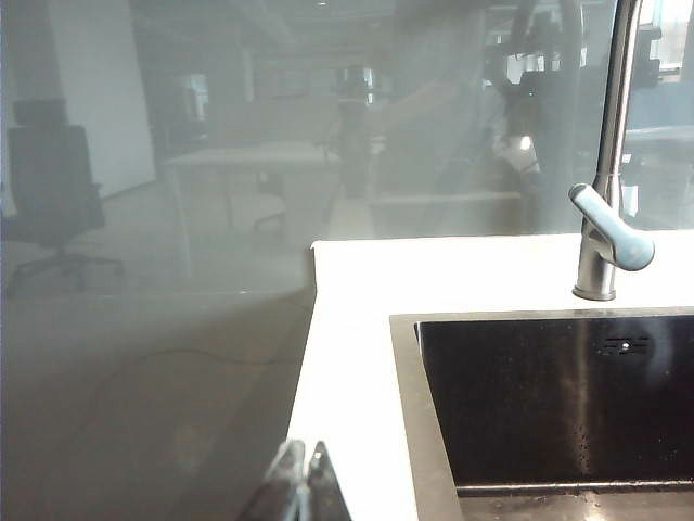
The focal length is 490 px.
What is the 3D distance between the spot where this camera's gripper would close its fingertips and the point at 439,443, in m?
0.251

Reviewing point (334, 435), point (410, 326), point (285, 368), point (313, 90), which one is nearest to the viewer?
point (334, 435)

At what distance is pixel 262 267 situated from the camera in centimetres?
63.2

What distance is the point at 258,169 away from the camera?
0.600 metres

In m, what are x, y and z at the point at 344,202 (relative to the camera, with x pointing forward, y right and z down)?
(0.615, -0.015, -0.075)

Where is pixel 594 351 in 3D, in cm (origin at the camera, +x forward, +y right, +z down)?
(51.0, 24.6, 9.2)

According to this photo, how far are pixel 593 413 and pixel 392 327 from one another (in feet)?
0.780

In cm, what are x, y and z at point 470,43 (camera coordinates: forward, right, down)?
(56.9, 13.1, -25.1)

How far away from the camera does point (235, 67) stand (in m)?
0.567

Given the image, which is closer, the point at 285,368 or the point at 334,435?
the point at 334,435

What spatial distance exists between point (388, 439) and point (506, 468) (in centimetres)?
27.9

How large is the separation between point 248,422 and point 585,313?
1.508 ft

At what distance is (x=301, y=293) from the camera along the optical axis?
64.3 centimetres

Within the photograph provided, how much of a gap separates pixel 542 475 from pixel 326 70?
1.700 feet

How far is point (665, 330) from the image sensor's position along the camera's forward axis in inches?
19.85

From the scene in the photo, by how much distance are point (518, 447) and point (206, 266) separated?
427mm

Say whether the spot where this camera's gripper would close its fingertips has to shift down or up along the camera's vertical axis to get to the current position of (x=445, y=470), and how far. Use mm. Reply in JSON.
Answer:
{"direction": "down", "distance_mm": 88}

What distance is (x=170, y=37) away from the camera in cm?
55.5

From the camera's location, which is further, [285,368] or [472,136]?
[285,368]

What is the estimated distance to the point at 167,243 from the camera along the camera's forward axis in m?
0.620

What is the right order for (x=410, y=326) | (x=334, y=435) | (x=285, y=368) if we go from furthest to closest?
(x=285, y=368), (x=410, y=326), (x=334, y=435)

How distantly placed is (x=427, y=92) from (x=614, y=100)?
0.199 meters

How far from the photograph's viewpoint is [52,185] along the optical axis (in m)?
0.595

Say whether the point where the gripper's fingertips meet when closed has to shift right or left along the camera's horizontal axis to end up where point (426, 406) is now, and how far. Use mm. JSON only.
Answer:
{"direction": "right", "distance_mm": 61}

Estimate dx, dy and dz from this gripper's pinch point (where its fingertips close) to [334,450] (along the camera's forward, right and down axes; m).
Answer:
(0.227, -0.005, 0.086)

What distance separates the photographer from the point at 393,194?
2.023 ft

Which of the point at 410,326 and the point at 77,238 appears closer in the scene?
the point at 410,326
